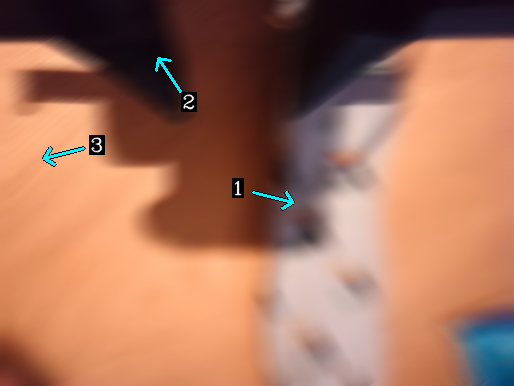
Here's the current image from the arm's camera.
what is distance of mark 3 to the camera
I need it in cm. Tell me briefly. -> It's roughly 17.8 cm from the lens.
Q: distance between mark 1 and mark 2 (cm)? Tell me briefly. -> Estimated: 10.3 cm.
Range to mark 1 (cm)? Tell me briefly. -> 18.2 cm from the camera.
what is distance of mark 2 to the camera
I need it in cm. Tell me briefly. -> I'd say 10.1 cm.
